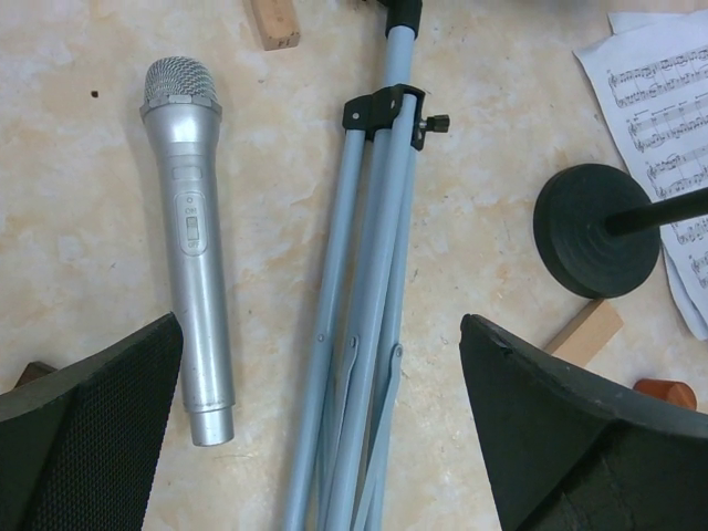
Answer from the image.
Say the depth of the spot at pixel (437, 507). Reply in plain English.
Measured from the camera, the spot at pixel (437, 507) is 33.0 cm away.
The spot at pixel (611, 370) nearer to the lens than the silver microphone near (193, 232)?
no
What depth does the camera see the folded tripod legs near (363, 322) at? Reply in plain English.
The photo places the folded tripod legs near (363, 322) at a depth of 28.1 cm.
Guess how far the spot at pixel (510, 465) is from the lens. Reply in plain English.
From the viewpoint of this photo, the spot at pixel (510, 465) is 11.4 cm away.
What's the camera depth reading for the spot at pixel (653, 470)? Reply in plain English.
The depth of the spot at pixel (653, 470) is 6.8 cm.
